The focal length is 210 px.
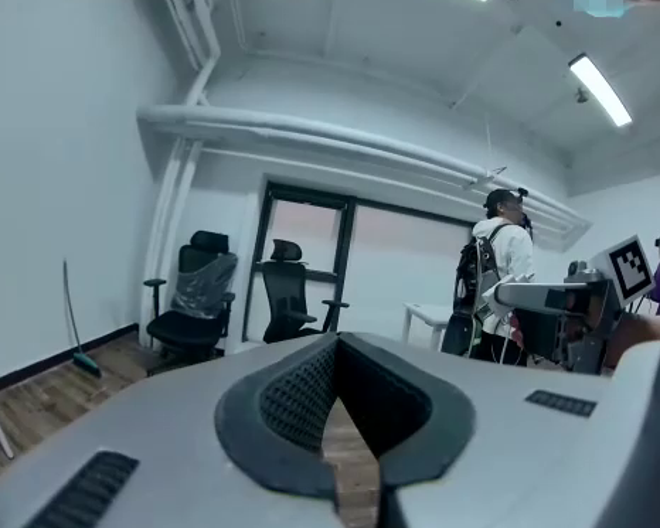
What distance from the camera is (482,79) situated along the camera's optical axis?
161.9cm

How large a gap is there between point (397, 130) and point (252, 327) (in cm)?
267.4

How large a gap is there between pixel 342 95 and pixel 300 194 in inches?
46.52

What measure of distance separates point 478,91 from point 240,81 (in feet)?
9.505

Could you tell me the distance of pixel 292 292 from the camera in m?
1.884

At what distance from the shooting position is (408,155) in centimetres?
154.7

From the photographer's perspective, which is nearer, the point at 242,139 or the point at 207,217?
the point at 242,139

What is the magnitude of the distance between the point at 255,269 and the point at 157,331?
46.84 inches

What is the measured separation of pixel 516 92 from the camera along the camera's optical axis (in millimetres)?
1596

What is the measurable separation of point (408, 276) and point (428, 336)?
2.723 feet

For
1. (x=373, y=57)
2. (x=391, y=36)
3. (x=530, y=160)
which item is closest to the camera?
(x=391, y=36)

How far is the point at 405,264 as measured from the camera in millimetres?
2505

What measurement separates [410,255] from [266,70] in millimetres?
2721

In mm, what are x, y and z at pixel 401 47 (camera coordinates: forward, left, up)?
(1512, -774, 2296)

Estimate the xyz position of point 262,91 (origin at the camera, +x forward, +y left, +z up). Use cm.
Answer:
(169.8, 71.4, 174.0)

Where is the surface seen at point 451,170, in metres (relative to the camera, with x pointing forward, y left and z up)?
(1.736, -1.165, 0.863)

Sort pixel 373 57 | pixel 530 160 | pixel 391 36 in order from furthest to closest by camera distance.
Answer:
pixel 530 160
pixel 373 57
pixel 391 36

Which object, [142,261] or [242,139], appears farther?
[142,261]

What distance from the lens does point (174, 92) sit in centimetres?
154.5

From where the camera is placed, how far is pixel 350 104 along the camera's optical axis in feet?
5.996

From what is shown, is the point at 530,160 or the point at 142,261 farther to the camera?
the point at 530,160

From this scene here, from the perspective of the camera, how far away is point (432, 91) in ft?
6.239

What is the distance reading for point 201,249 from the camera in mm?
1832
